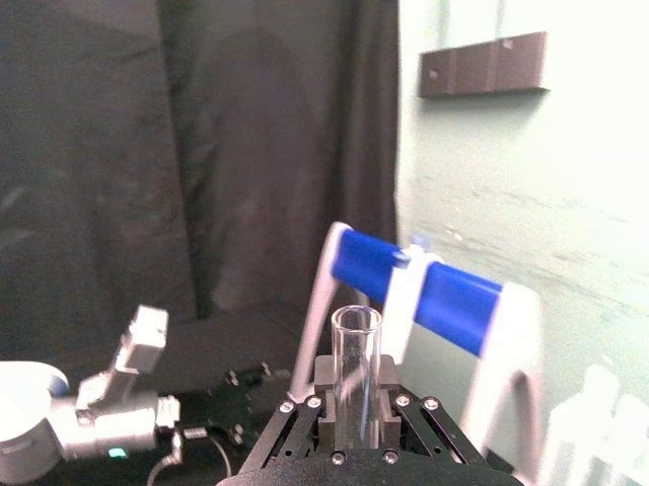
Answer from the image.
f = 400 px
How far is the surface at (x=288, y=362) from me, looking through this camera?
71.3 centimeters
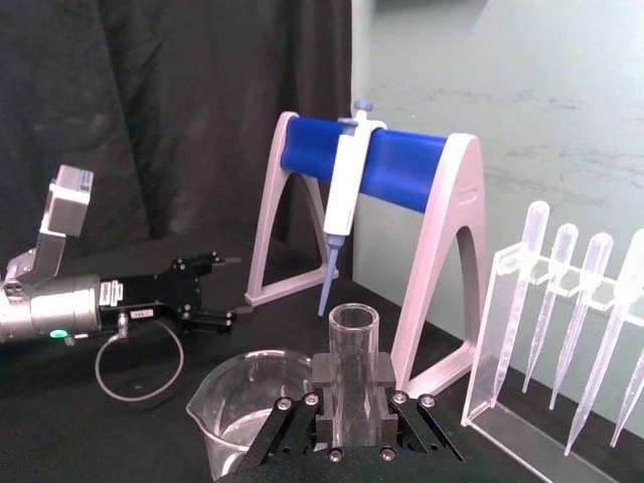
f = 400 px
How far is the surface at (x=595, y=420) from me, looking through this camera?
39.5 centimeters
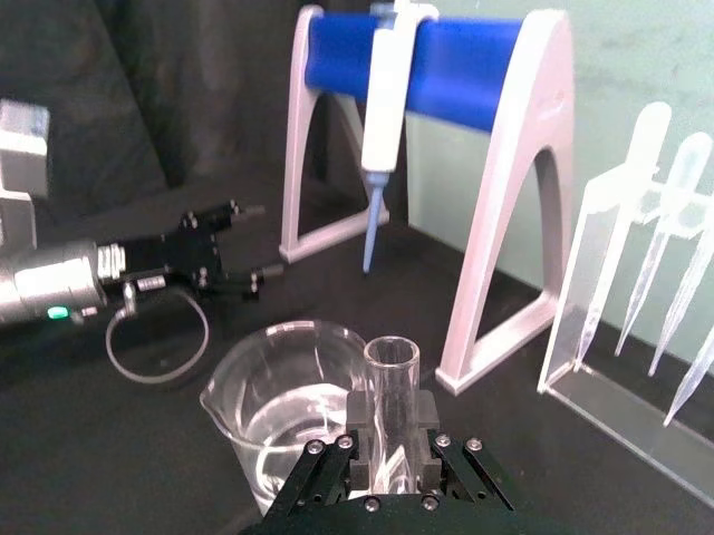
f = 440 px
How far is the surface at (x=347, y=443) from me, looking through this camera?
13.9 centimeters
